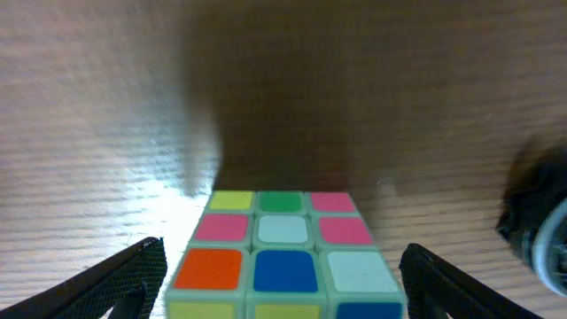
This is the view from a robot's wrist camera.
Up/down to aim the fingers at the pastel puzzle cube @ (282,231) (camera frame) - up
